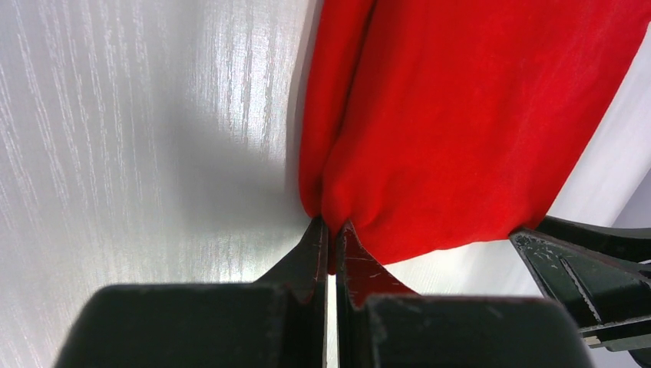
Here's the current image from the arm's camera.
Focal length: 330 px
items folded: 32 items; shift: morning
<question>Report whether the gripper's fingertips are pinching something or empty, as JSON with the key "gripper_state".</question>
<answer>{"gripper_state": "pinching something"}</answer>
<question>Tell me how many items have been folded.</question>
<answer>32 items</answer>
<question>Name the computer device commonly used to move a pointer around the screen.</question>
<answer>A mouse</answer>
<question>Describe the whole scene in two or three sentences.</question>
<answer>A red cloth lies on a light grey surface with a streaky, wood-like grain. Black gripper fingers at the bottom of the view hold its near edge, and another black jaw-like part touches the cloth at the right.</answer>
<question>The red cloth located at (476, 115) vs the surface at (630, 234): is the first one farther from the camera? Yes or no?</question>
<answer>no</answer>
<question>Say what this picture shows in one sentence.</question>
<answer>A black gripper is pinching the edge of a red cloth lying on a pale, streaked surface.</answer>
